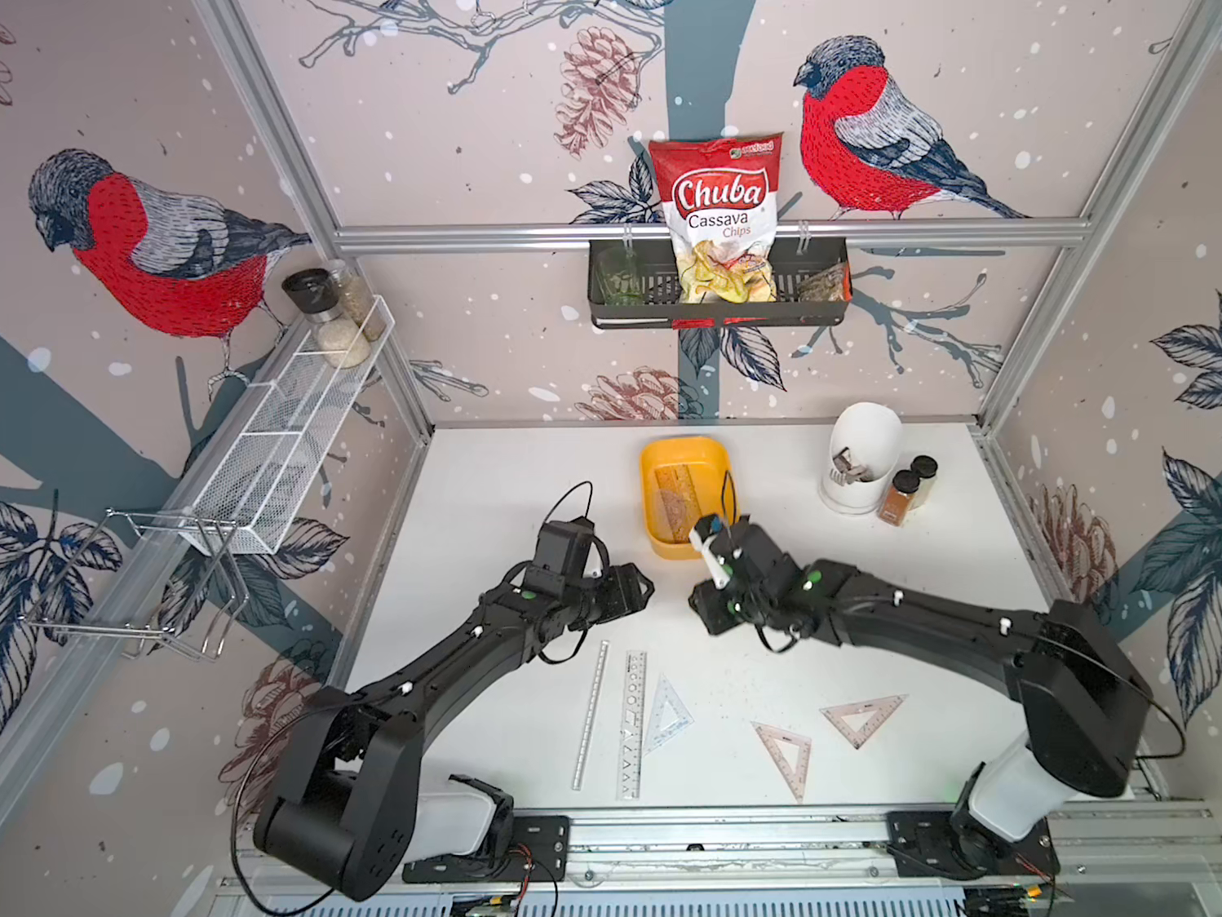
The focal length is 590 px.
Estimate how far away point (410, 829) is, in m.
0.457
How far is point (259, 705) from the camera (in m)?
0.801
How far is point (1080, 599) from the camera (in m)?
1.006
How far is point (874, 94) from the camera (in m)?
0.828
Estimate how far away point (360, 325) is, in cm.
86.0
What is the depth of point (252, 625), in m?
0.800
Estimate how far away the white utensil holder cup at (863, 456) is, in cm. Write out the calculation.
True span ≈ 19.9 cm
Endpoints: (855, 512), (871, 401)
Apparent span = √((871 − 855)² + (512 − 401)²) = 112 px
Distance from the camera = focal length × true span ÷ apparent span = 590 × 19.9 ÷ 112 = 104.8 cm
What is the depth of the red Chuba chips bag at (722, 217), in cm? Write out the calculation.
True span ≈ 16.0 cm
Endpoints: (666, 217), (778, 217)
Apparent span = 778 − 666 = 112 px
Distance from the camera = focal length × true span ÷ apparent span = 590 × 16.0 ÷ 112 = 84.3 cm
